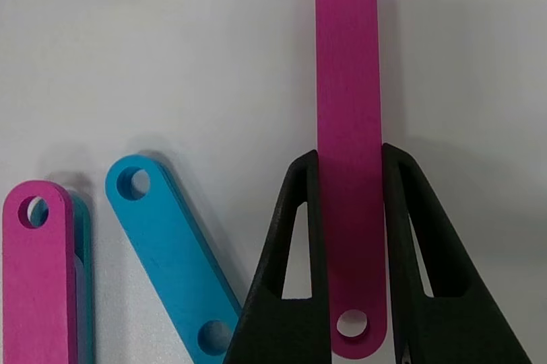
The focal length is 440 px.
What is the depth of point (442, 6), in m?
0.13
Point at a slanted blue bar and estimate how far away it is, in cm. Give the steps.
Location: (172, 251)
Endpoints: (156, 292), (216, 261)
Span in the image = √((216 − 156)² + (292 − 261)²) = 68 px
Real span ≈ 1.9 cm
Depth = focal length × real span ÷ span in the image = 440 × 1.9 ÷ 68 = 12.3 cm
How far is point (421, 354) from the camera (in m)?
0.07
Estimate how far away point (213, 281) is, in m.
0.12
